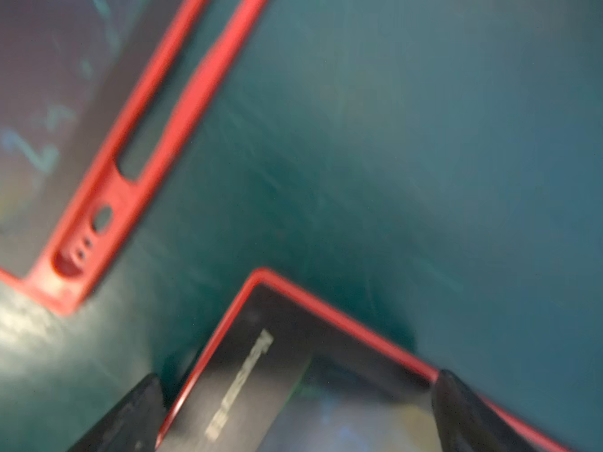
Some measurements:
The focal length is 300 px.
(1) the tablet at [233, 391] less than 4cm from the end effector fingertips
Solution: yes
